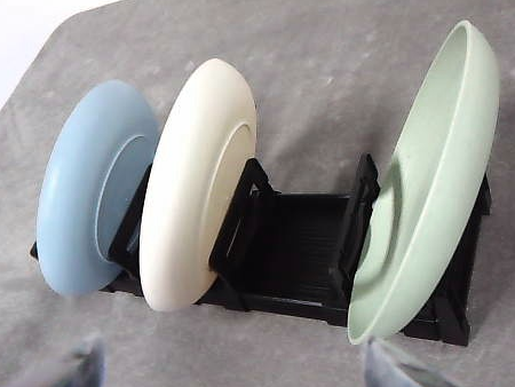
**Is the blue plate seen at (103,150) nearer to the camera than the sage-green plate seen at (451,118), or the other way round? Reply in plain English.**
The sage-green plate, I think.

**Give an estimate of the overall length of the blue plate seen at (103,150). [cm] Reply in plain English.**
around 18.1 centimeters

